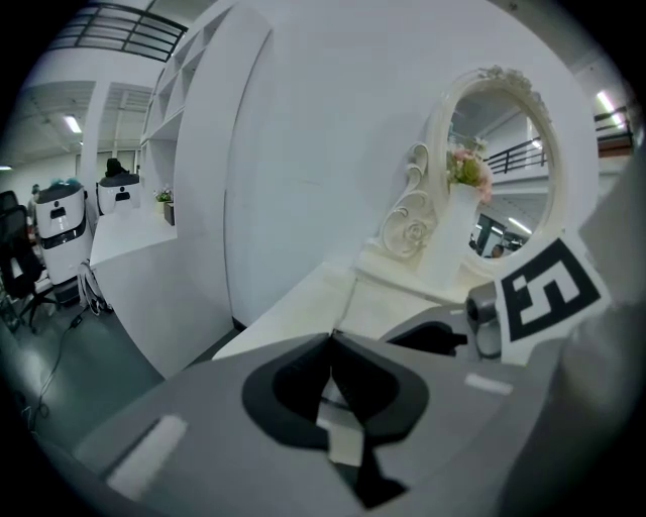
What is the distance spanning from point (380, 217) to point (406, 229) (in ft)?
0.293

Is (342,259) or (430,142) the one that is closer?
(430,142)

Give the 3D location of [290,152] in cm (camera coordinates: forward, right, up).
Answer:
(46.5, -13.0, 37.1)

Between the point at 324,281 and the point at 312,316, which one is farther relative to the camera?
the point at 324,281

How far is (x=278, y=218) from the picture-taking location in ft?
1.839

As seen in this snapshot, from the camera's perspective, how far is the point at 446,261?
29.0 cm

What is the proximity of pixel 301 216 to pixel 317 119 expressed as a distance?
0.340m

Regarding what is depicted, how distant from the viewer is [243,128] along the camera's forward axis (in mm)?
488

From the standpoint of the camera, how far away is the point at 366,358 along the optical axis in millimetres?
67

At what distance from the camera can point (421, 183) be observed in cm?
33.8

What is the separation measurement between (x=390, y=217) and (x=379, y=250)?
100 mm

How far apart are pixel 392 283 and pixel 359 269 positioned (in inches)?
3.08

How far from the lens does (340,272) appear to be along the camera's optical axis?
0.479 m

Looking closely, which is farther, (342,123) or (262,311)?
(262,311)

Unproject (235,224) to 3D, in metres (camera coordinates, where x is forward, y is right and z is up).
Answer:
(0.654, -0.437, 0.161)

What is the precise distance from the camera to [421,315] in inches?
5.87

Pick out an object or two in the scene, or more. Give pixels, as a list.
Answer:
- oval mirror (500,152)

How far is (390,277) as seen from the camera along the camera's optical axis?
1.092ft
